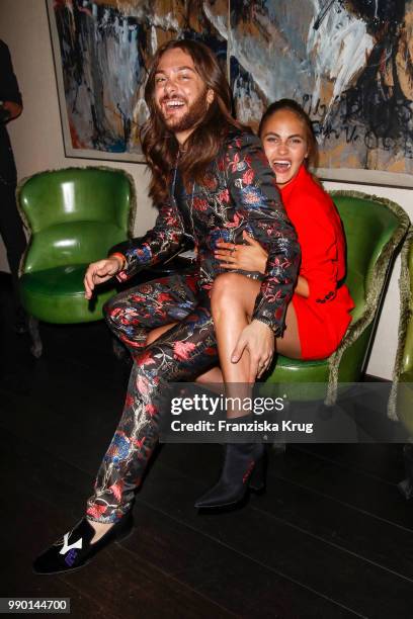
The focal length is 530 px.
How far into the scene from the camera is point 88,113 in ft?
11.5

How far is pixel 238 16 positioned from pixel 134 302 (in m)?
1.56

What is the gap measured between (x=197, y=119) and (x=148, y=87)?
23 centimetres

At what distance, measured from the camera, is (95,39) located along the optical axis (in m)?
3.26

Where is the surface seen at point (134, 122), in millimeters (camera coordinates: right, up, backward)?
(-441, 1137, -3254)

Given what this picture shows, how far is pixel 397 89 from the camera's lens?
2.20 meters

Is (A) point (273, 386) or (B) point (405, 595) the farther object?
(A) point (273, 386)

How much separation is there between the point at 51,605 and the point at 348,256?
65.0 inches

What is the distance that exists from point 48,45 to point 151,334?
102 inches

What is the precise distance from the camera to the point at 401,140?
2248 mm

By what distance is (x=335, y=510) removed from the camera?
190 cm

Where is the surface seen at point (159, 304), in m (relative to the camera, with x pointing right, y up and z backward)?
(-0.18, 0.02, -2.03)

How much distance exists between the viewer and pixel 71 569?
1638 millimetres

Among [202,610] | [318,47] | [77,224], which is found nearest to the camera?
[202,610]

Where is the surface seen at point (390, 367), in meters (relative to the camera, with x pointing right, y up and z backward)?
(0.93, -0.30, -2.71)

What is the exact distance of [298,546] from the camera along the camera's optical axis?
173 cm

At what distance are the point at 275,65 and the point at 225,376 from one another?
1.66 meters

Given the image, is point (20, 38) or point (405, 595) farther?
point (20, 38)

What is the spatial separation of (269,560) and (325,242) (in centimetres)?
104

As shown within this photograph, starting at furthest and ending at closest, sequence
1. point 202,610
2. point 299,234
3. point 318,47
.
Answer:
1. point 318,47
2. point 299,234
3. point 202,610

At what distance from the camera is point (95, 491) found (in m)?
1.67

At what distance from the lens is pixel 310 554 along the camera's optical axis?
1.70 m
